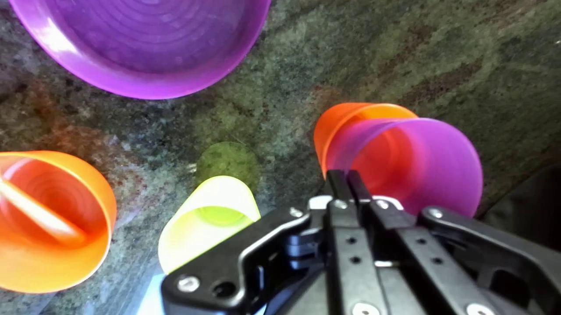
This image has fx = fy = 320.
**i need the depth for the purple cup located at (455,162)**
about 0.181 meters

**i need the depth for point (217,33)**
about 0.259 meters

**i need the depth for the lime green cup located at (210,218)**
about 0.310 meters

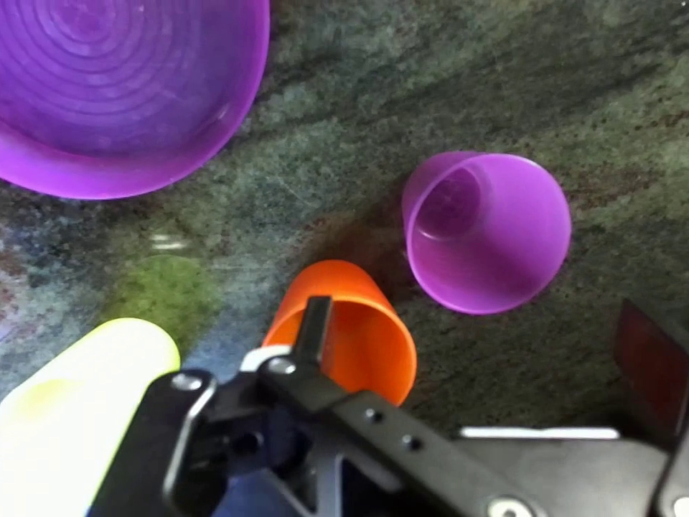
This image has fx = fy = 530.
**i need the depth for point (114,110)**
about 0.287 meters

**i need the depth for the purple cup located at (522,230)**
about 0.276 meters

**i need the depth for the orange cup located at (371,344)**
about 0.294 meters

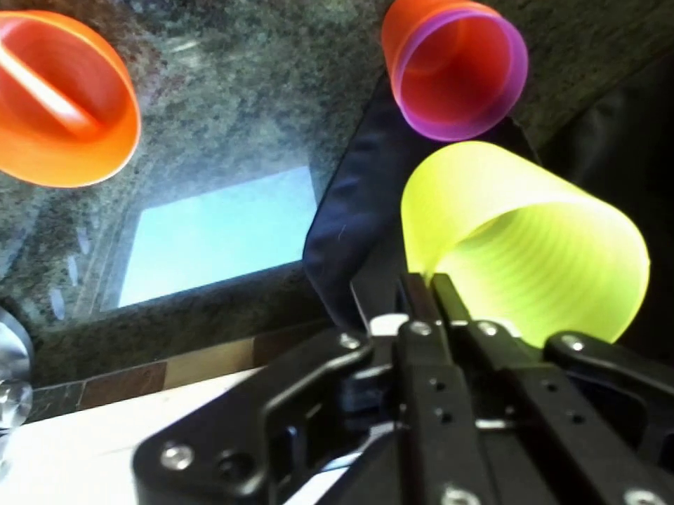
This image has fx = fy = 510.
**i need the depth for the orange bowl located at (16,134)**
about 0.371 meters

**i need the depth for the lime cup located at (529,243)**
about 0.227 meters

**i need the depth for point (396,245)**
about 0.494 meters

